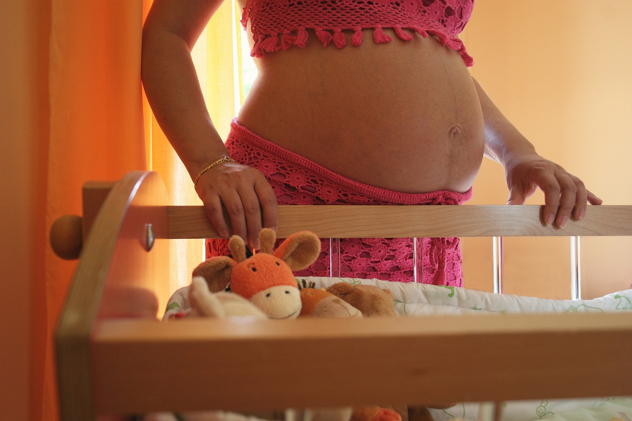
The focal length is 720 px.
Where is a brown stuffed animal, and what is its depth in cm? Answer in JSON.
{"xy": [365, 298], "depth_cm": 81.7}
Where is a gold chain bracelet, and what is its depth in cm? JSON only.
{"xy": [211, 166], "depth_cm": 91.8}
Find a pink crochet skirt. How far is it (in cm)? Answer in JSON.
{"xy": [349, 191], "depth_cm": 102.0}
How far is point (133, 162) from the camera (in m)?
1.043
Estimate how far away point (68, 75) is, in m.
0.958
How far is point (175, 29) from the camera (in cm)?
102.6
